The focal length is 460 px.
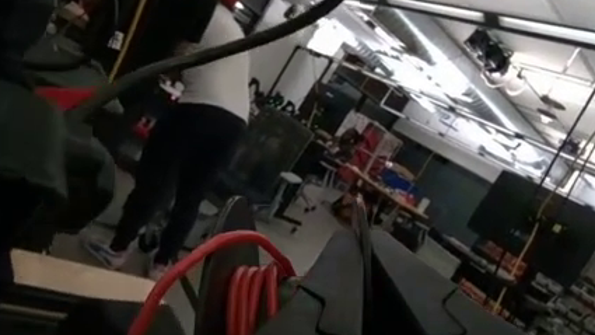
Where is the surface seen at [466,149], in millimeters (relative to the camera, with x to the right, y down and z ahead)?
(1926, -206, 5072)

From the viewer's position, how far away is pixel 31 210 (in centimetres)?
12.6

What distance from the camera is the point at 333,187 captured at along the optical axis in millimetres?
5487

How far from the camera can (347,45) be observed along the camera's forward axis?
5228mm

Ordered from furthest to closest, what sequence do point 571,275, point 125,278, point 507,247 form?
1. point 507,247
2. point 571,275
3. point 125,278

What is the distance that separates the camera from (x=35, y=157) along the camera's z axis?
122mm

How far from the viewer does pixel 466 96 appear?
505.1 cm

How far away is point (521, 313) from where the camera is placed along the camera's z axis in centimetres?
226.0

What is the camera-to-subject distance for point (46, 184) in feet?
0.40

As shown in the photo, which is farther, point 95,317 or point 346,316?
point 95,317

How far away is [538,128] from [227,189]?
3585mm

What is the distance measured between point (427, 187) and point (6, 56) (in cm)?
519.2

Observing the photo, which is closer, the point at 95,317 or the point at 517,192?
the point at 95,317

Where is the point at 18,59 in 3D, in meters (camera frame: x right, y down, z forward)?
(-0.105, -0.041, 0.176)

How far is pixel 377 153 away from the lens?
206.03 inches

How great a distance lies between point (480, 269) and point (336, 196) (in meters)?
3.17

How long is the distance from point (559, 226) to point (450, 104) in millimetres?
3097
